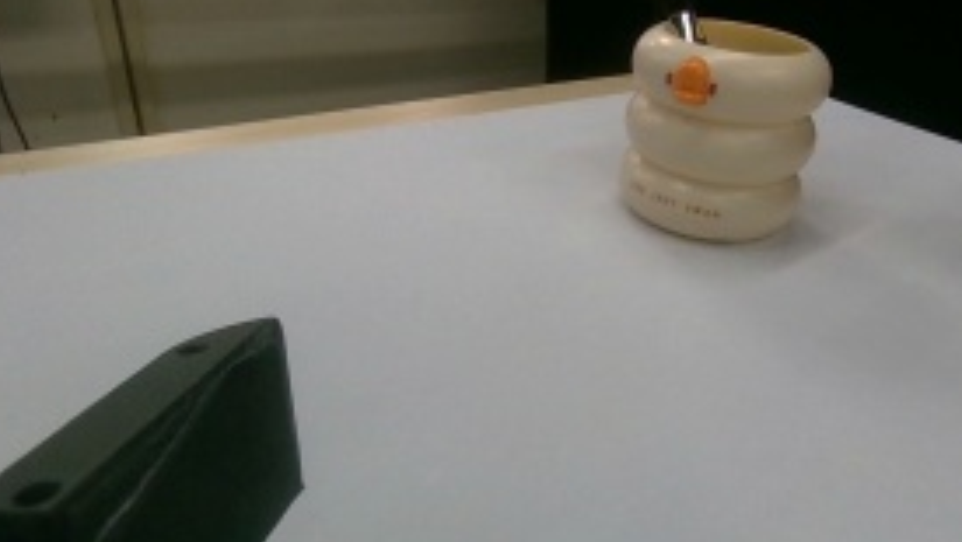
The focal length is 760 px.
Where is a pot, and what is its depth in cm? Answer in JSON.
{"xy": [722, 138], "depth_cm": 37.0}
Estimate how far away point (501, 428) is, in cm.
26.1
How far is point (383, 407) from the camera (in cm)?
26.5
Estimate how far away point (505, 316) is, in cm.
32.2
